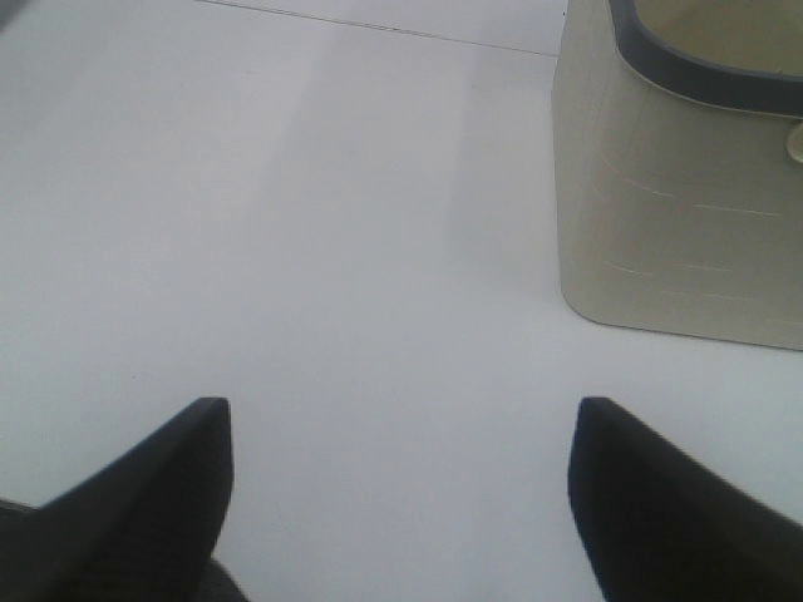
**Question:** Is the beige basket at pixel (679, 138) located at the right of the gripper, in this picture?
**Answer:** Yes.

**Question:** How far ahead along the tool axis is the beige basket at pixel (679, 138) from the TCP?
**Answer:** Estimated 213 millimeters.

